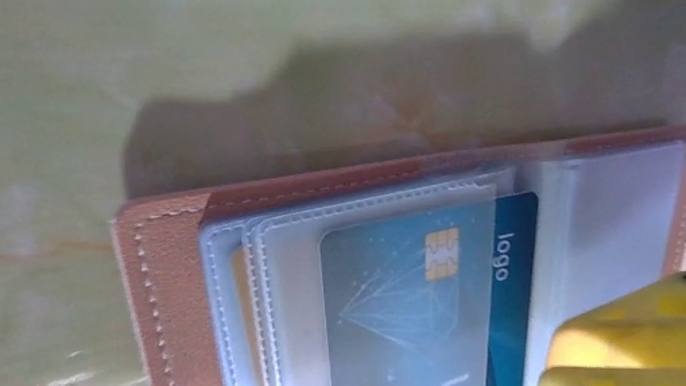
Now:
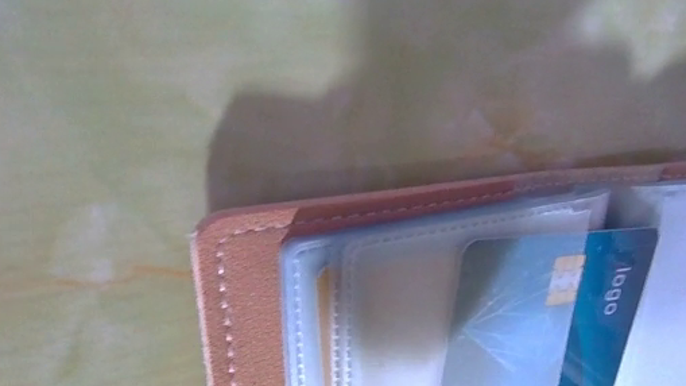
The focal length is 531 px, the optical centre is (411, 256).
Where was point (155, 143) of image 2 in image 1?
[71, 129]
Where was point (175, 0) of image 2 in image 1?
[80, 0]
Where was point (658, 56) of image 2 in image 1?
[554, 42]
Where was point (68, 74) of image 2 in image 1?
out of view
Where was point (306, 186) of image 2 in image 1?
[219, 167]
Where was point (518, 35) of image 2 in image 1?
[412, 26]
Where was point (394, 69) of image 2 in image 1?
[294, 59]
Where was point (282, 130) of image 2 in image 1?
[191, 115]
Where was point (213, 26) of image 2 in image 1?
[118, 23]
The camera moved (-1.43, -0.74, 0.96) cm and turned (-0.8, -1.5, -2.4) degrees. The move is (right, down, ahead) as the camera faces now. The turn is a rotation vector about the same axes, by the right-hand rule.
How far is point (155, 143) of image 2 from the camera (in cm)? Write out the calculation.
Match in image 1: (71, 129)
Lens distortion: small
Without the rotation = (71, 129) rotated by (0.8, 1.5, 2.4) degrees = (95, 110)
Shift in x = 95 - 155 = -60 px
Pixels from centre = 95 - 411 = -316 px
Depth = (focal length * move right - pixels from centre * move ahead) / shift = (531 * (-1.43) - (-316) * 0.96) / (-60) = (-759.33 - (-303.36)) / (-60) = -455.97 / (-60) = 7.6 cm
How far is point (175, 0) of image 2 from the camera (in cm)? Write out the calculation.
Match in image 1: (80, 0)
Lens distortion: small
Without the rotation = (80, 0) rotated by (0.8, 1.5, 2.4) degrees = (108, -18)
Shift in x = 108 - 175 = -67 px
Pixels from centre = 108 - 411 = -303 px
Depth = (focal length * move right - pixels from centre * move ahead) / shift = (531 * (-1.43) - (-303) * 0.96) / (-67) = (-759.33 - (-290.88)) / (-67) = -468.45 / (-67) = 7.0 cm
